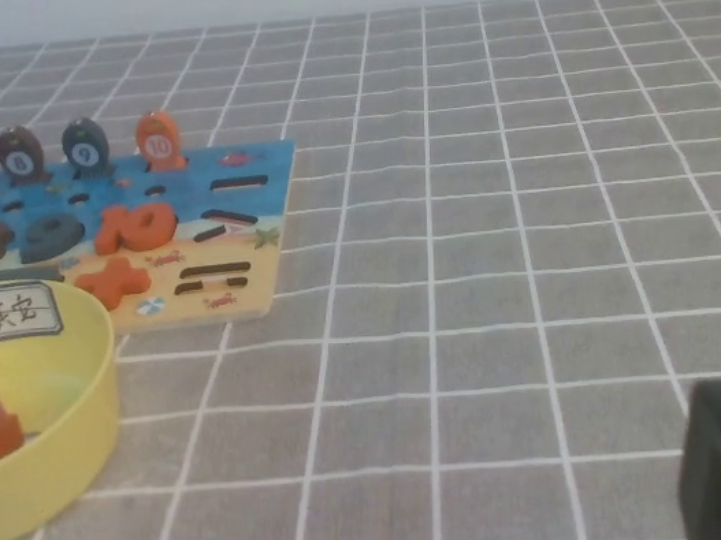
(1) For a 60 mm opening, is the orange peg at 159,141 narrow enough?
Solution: yes
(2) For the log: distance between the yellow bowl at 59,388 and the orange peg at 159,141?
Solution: 196 mm
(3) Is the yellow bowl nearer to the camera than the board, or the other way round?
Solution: the yellow bowl
